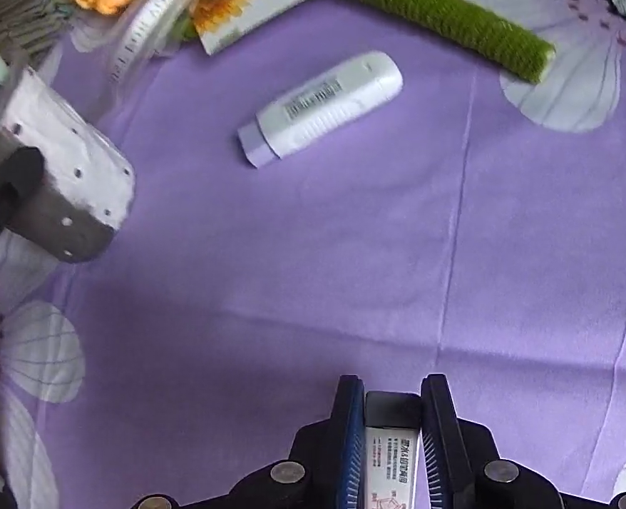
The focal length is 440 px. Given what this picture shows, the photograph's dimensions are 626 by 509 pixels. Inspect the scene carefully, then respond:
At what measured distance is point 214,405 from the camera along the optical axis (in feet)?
0.554

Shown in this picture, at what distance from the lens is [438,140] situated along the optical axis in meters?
0.181

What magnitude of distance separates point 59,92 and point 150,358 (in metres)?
0.250

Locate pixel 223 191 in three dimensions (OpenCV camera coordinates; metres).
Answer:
(-0.043, -0.029, 0.204)

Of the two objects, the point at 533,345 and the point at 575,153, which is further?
the point at 575,153

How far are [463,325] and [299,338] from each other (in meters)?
0.063

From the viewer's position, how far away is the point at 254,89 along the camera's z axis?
22.3 cm

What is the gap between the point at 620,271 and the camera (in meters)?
0.138

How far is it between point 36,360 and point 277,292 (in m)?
0.154

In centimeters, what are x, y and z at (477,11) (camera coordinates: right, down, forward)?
(7.3, -11.8, 17.7)

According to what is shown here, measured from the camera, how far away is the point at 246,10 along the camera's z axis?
0.713 ft

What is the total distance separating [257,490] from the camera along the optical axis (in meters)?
0.069

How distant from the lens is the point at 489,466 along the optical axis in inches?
2.73

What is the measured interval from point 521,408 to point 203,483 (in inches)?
5.02

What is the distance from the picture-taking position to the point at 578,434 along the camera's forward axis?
0.405ft

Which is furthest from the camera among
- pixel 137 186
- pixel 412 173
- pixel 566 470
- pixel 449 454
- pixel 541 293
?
pixel 137 186

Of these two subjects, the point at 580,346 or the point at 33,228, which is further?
the point at 33,228

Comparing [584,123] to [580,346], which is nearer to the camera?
[580,346]

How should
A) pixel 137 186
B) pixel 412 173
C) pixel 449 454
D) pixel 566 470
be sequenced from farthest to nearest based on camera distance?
pixel 137 186 → pixel 412 173 → pixel 566 470 → pixel 449 454

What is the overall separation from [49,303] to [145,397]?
0.092m

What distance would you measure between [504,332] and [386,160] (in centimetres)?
8.7

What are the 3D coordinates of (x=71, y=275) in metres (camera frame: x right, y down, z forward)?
(-0.136, 0.010, 0.219)

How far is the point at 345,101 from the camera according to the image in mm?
182
